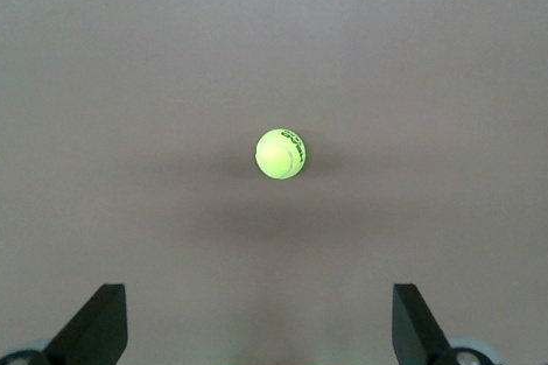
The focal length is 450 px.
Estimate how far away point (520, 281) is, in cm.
66.3
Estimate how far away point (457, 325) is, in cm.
67.7
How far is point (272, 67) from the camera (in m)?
0.616
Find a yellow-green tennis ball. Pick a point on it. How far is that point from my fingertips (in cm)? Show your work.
Where the fingertips would meet: pixel (260, 291), depth: about 16.4 cm
Yellow-green tennis ball: pixel (281, 151), depth: about 58.1 cm
Ahead = object depth - fingertip depth = 58.1 - 16.4 = 41.7 cm
Right of the fingertips: about 0.1 cm
Down from the fingertips: about -2.3 cm
Distance = sqrt(ahead^2 + right^2 + down^2) = sqrt(41.7^2 + 0.1^2 + (-2.3)^2) = 41.8 cm
